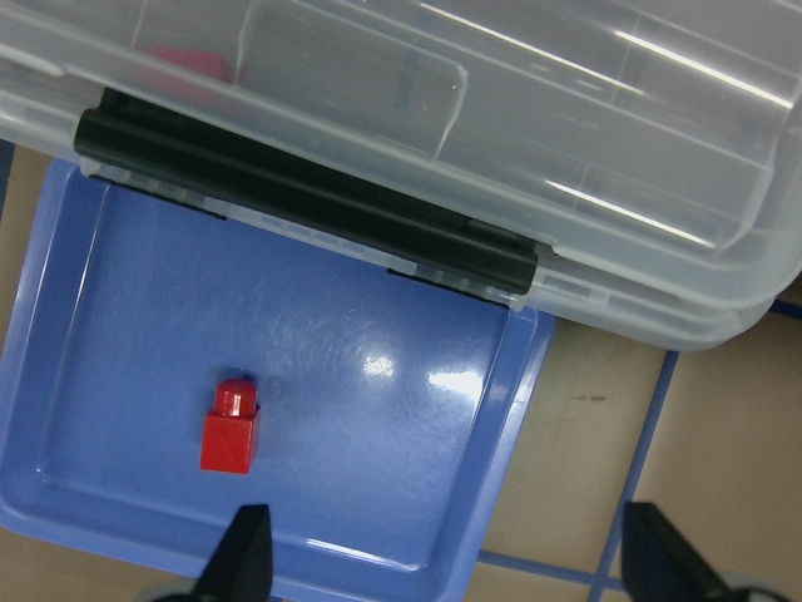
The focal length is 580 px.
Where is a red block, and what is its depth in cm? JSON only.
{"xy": [229, 425], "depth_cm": 37.8}
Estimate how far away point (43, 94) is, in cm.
21.5
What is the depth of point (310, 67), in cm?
23.3
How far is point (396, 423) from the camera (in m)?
0.416
